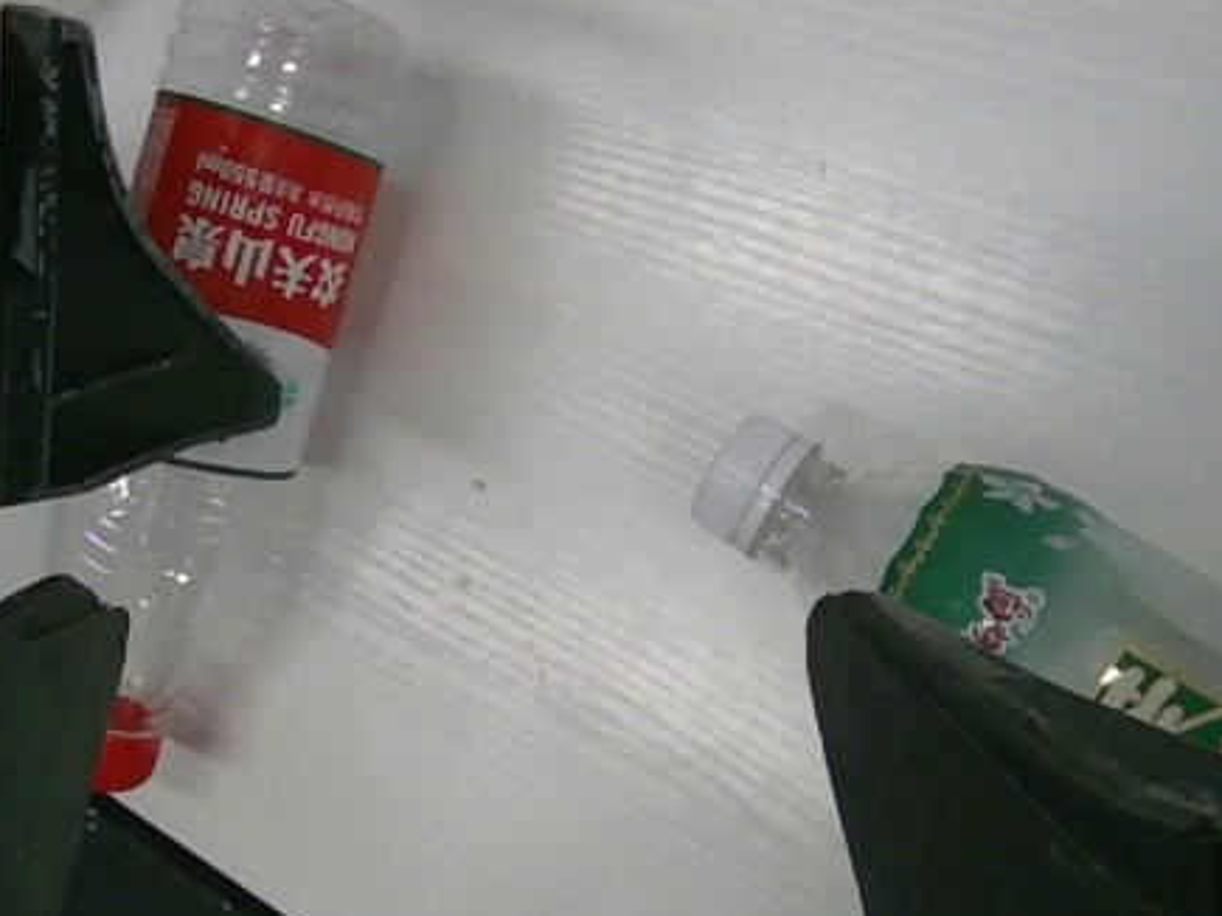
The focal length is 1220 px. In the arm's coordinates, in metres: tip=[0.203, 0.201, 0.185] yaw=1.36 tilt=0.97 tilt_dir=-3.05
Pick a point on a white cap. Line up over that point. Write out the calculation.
White cap: at (765, 448)
Going straight down, the gripper lands at: (738, 550)
Error right in the image ≈ 0.014 m
Error up in the image ≈ 0.025 m
Image right, in the arm's axes = (cos(yaw), sin(yaw)) = (cos(1.36), sin(1.36)) = (0.209, 0.978)
Image up, in the arm's axes = (-sin(yaw), cos(yaw)) = (-0.978, 0.209)
Move = error right × image right + error up × image up = 0.014 × (0.209, 0.978) + 0.025 × (-0.978, 0.209) = (-0.022, 0.019) m
Target = tip + move = (0.203, 0.201) + (-0.022, 0.019) = (0.181, 0.220) m
Distance to move = √((-0.022)² + 0.019²) = 0.029 m
Lined up before the move (within 0.02 m)? 0.029 ≥ 0.02, so no
